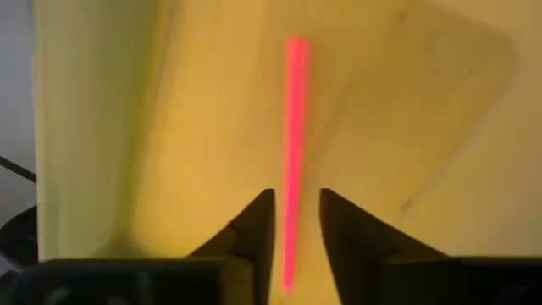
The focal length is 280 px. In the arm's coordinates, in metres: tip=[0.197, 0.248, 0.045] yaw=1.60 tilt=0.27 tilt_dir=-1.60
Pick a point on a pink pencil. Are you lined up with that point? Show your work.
Pink pencil: at (293, 127)
Going straight down, the gripper lands at: (316, 157)
Gap right in the image: about -0.014 m
Gap up in the image: about 0.017 m
Image right, in the arm's axes = (cos(yaw), sin(yaw)) = (cos(1.60), sin(1.60)) = (-0.029, 1.000)
Image up, in the arm's axes = (-sin(yaw), cos(yaw)) = (-1.000, -0.029)
Move = gap right * image right + gap up * image up = -0.014 * (-0.029, 1.000) + 0.017 * (-1.000, -0.029) = (-0.017, -0.014) m
New position = tip + move = (0.197, 0.248) + (-0.017, -0.014) = (0.180, 0.234) m
Length of the move = sqrt((-0.017)^2 + (-0.014)^2) = 0.022 m
Lined up (within 0.02 m)? 0.022 >= 0.02, so no
